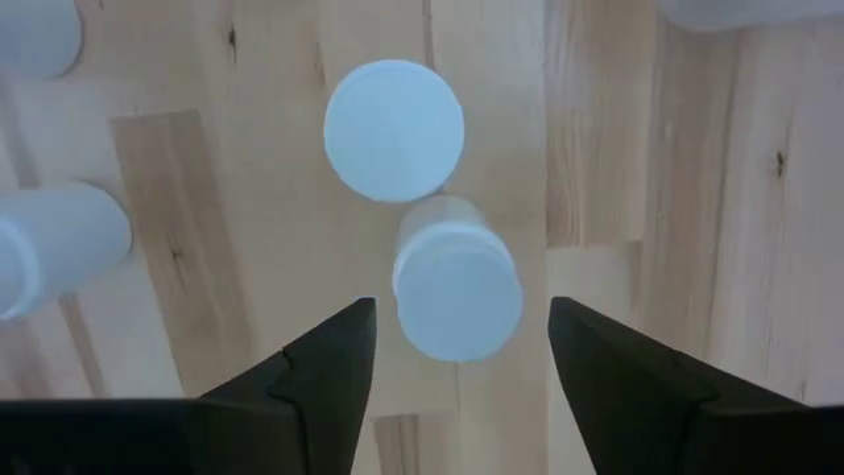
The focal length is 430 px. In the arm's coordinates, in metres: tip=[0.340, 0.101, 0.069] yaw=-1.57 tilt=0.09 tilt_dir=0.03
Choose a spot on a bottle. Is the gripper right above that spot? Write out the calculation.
Bottle: pixel (458, 293)
Going straight down, the gripper lands at: (459, 298)
Offset right in the image ≈ 0.000 m
Offset up in the image ≈ 0.001 m
Image right, in the arm's axes = (cos(yaw), sin(yaw)) = (cos(-1.57), sin(-1.57)) = (0.001, -1.000)
Image up, in the arm's axes = (-sin(yaw), cos(yaw)) = (1.000, 0.001)
Move = offset right · image right + offset up · image up = 0.000 · (0.001, -1.000) + 0.001 · (1.000, 0.001) = (0.001, 0.000) m
Goal = tip + move = (0.340, 0.101) + (0.001, 0.000) = (0.341, 0.101) m
Distance to move = √(0.001² + 0.000²) = 0.001 m
Lined up (within 0.02 m)? 0.001 < 0.02, so yes
